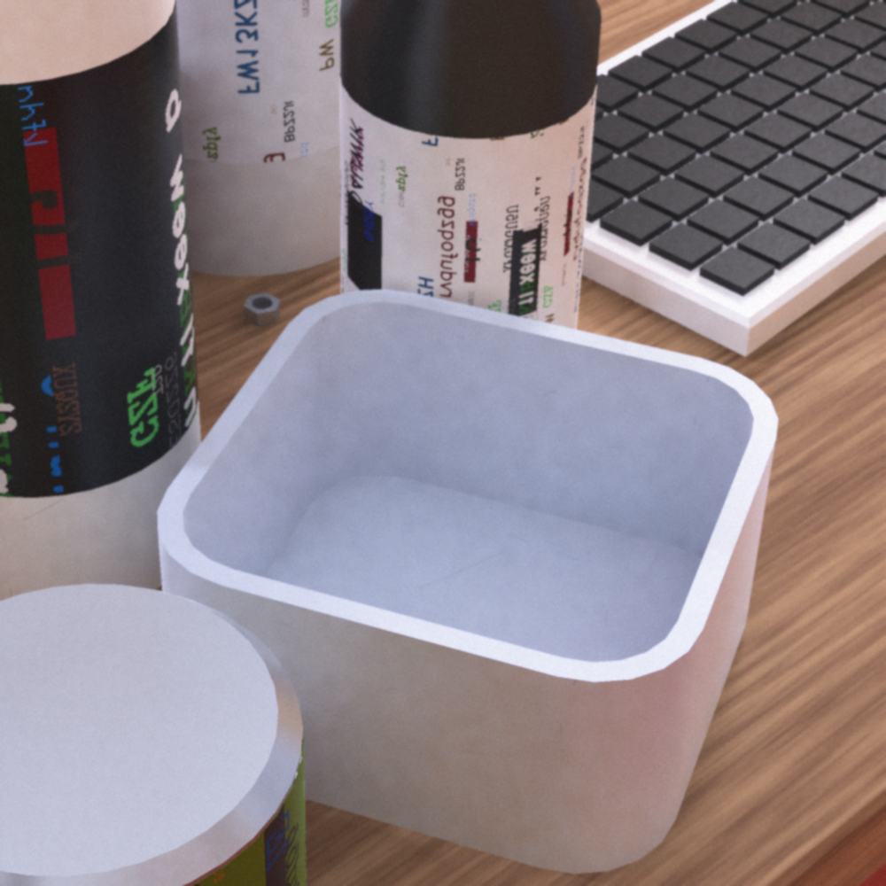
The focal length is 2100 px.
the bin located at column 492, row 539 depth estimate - 55 cm
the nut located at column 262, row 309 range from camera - 62 cm
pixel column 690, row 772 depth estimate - 48 cm
